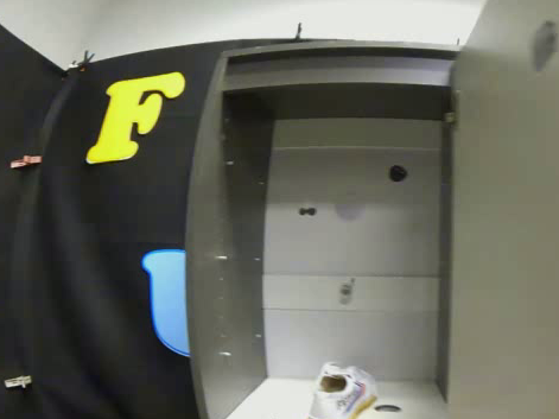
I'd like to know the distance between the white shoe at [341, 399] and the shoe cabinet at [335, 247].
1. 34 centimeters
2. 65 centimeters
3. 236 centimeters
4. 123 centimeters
1
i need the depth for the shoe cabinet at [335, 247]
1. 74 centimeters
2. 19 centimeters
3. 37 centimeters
1
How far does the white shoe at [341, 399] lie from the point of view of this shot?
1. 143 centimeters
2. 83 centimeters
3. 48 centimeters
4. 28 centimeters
3
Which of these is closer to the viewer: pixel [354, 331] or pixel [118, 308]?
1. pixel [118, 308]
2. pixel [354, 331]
2
